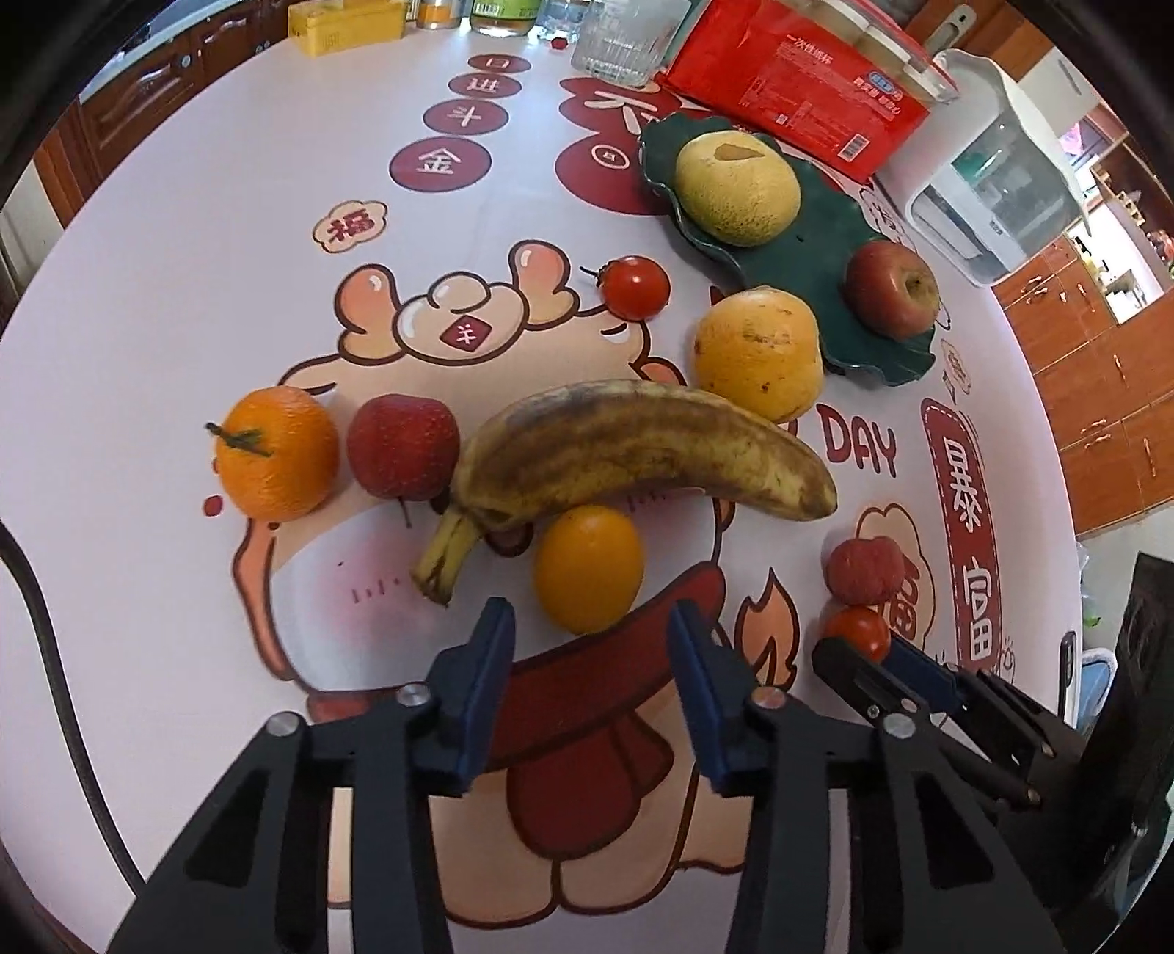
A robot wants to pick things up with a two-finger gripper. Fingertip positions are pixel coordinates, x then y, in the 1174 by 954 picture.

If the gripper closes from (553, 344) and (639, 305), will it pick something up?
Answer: No

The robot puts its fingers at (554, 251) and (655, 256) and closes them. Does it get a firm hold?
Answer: No

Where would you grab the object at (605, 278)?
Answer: [[568, 294], [673, 296]]

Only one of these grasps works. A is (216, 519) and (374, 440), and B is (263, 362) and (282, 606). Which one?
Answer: B

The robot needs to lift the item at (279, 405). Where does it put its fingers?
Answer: [[283, 363], [307, 591]]

